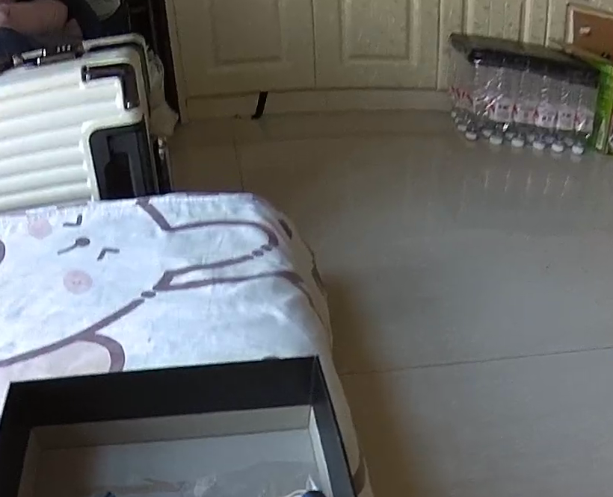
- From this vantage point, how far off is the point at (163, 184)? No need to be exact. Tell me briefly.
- Roughly 72 cm from the viewpoint.
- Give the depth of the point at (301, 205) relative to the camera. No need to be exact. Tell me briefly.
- 104 cm, roughly.
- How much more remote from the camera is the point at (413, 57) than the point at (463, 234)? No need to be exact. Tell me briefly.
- Just about 50 cm.
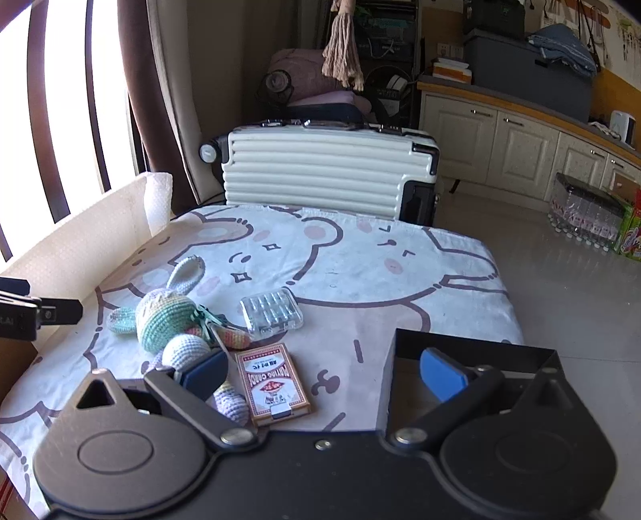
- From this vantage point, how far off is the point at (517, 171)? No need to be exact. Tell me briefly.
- Roughly 116 cm from the viewpoint.
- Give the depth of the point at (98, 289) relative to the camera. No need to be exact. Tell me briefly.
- 45 cm, roughly.
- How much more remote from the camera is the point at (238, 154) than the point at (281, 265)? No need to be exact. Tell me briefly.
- Just about 12 cm.
